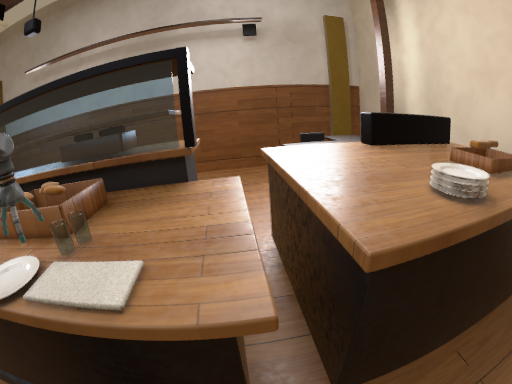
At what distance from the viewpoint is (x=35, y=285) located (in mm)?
470

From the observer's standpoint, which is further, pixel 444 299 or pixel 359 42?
pixel 359 42

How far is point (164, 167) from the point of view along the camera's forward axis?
4.649ft

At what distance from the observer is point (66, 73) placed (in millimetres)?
4258

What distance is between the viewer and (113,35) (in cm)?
420.7

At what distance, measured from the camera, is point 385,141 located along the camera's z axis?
6.484 ft

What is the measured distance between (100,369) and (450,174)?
149.1cm

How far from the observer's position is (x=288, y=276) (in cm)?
173.7

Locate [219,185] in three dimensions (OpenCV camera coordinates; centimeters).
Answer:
(-20.1, -3.6, 134.4)

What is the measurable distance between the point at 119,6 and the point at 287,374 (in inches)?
274.15

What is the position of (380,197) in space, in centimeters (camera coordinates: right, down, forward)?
(46.4, 2.1, 83.5)

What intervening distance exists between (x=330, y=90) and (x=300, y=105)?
2.694 ft

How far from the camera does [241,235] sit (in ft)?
2.568

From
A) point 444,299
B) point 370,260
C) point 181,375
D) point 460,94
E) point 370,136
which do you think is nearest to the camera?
point 370,260

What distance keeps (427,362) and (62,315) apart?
162.3 centimetres

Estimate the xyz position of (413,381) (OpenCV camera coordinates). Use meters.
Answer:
(0.811, 0.976, 0.808)

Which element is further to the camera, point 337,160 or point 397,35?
point 397,35

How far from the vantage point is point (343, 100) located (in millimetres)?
5266

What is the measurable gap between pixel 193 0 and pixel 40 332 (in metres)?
6.122

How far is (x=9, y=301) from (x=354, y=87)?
652.0 centimetres

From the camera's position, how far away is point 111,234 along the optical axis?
2.715 ft

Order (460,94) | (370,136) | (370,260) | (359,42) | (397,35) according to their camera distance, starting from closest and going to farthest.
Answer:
1. (370,260)
2. (370,136)
3. (460,94)
4. (397,35)
5. (359,42)

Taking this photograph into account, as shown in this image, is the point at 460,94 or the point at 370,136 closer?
the point at 370,136
